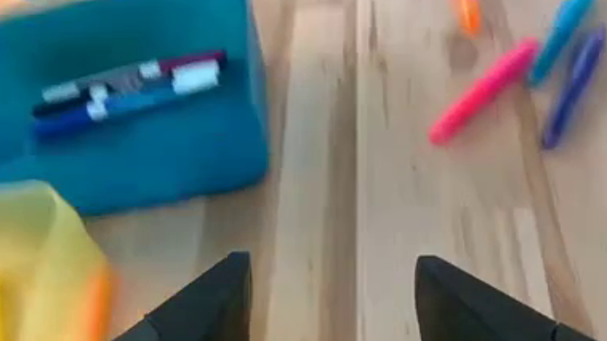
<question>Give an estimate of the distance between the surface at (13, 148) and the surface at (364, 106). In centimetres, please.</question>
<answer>23.2 cm</answer>
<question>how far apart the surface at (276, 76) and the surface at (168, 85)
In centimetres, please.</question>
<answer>7.2 cm</answer>
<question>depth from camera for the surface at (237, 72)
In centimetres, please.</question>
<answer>35.2 cm</answer>
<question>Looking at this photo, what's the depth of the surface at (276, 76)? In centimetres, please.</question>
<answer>34.9 cm</answer>
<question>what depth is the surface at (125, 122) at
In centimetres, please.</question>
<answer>34.9 cm</answer>
